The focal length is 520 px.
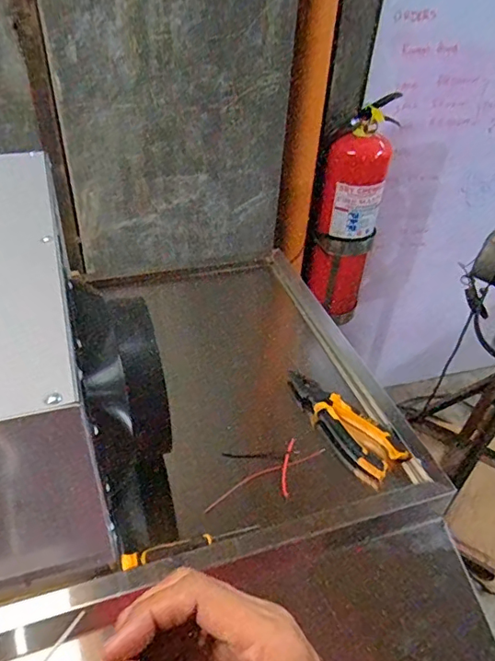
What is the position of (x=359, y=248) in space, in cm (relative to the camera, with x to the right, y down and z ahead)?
(32.0, -23.6, 148.2)

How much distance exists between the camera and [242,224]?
123.4 centimetres

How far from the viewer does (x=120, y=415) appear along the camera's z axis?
16.95 inches

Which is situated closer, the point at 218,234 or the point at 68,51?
the point at 68,51

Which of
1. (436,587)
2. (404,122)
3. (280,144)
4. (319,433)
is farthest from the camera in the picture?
(404,122)

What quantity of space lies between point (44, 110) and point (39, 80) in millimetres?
56

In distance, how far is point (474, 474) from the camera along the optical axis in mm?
1792

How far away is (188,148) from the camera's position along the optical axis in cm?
110.8

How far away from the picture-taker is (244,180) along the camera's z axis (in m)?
1.192

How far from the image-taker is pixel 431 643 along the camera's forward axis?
499mm

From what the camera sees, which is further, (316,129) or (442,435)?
(442,435)

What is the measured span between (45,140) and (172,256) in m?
0.363

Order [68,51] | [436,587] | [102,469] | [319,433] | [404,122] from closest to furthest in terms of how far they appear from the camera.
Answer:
[102,469] → [436,587] → [319,433] → [68,51] → [404,122]

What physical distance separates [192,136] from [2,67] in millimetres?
393

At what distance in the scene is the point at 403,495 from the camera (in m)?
0.544

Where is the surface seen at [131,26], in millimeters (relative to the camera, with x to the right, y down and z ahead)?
(-207, -540, 918)

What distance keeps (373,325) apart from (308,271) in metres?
0.574

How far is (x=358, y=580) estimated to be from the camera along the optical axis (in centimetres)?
52.8

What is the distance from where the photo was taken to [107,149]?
103.2 cm

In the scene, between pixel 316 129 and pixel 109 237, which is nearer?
pixel 109 237

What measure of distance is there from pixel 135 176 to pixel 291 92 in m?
0.402

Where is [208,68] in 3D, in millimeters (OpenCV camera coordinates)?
(-78, -520, 1027)

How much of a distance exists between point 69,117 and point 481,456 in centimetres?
171.4
